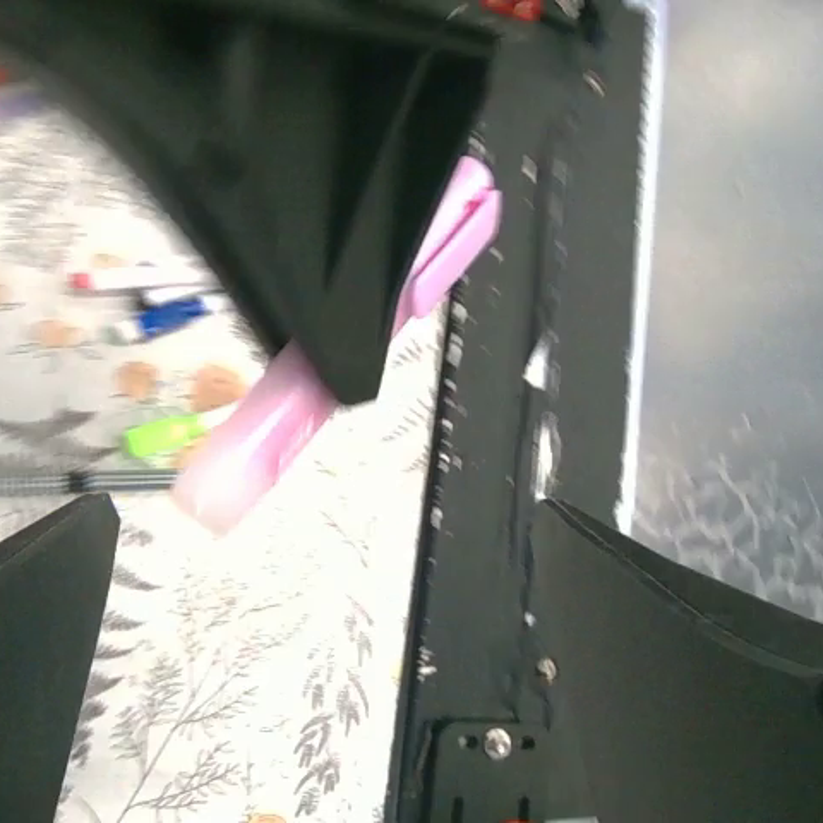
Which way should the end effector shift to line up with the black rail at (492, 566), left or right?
right
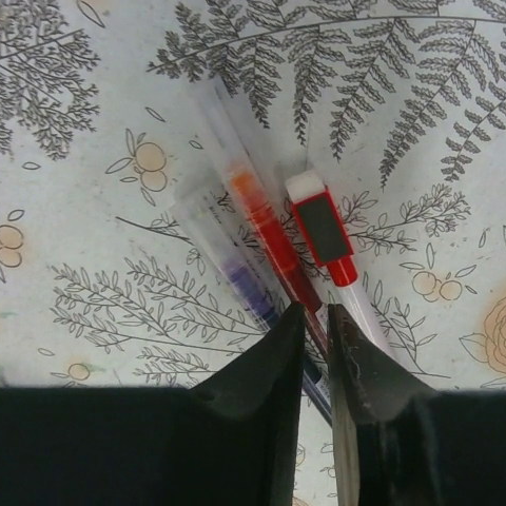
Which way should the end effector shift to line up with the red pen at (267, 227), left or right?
left
